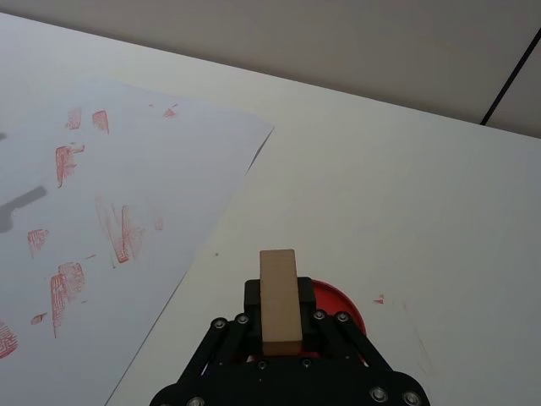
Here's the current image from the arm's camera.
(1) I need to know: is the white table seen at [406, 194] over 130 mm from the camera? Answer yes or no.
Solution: yes
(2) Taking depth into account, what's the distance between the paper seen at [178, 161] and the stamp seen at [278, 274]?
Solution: Somewhere around 153 mm.
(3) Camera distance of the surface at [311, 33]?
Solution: Its depth is about 315 mm.
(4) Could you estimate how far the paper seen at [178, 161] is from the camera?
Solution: Roughly 271 mm.
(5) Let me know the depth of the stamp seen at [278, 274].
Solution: 158 mm from the camera.
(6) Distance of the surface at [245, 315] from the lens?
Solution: Around 148 mm.
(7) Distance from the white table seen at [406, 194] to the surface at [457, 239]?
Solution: 48 mm or so.
